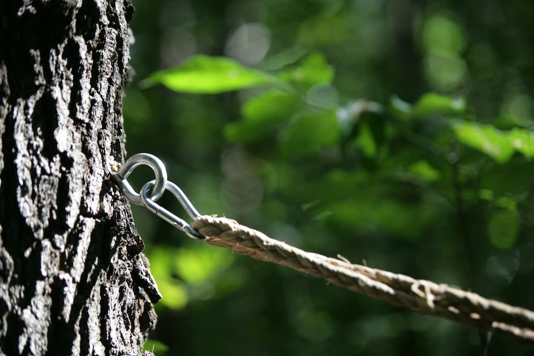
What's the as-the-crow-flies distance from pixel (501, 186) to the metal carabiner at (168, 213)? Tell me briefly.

The distance separating pixel (501, 186) and the metal carabiner at (168, 213) is roughly 40.1cm.

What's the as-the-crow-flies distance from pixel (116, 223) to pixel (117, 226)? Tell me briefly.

The distance separating pixel (116, 223) and pixel (117, 226) is roughly 0.3cm.

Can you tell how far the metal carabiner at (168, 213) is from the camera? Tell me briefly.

In this image, the depth of the metal carabiner at (168, 213) is roughly 49.4cm.

